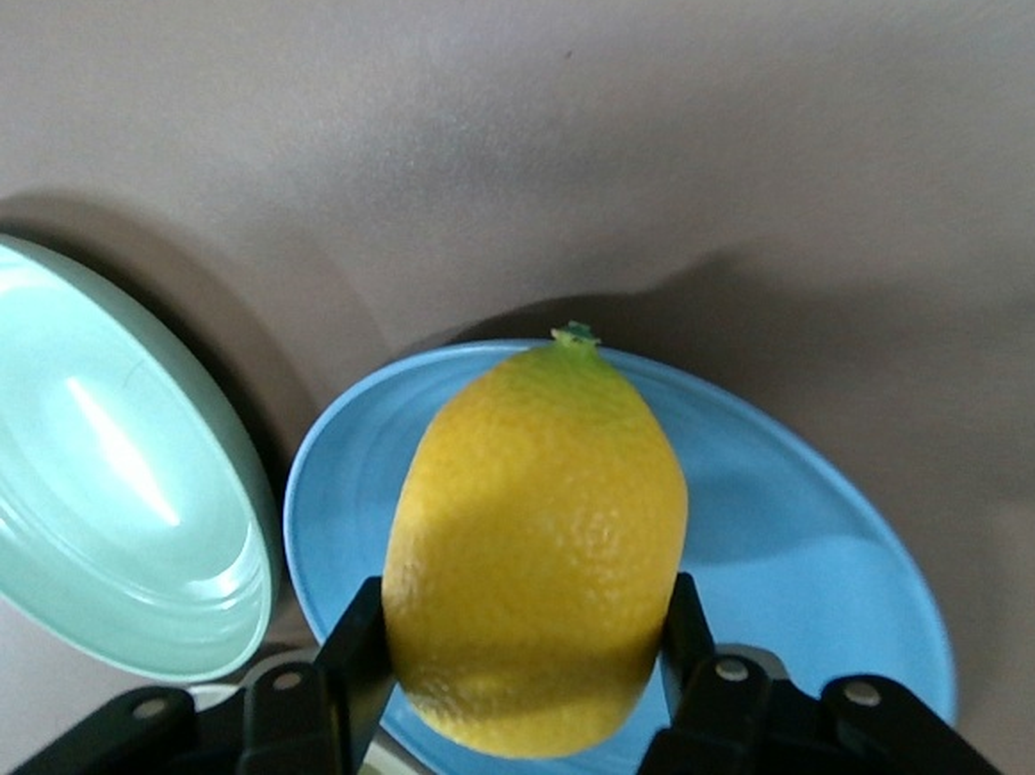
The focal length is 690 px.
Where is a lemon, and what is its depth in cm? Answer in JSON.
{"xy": [537, 542], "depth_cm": 11.9}
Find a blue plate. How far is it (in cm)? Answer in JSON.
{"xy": [806, 578], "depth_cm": 18.8}
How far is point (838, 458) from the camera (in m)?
0.185
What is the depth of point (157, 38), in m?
0.204
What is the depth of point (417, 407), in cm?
20.2
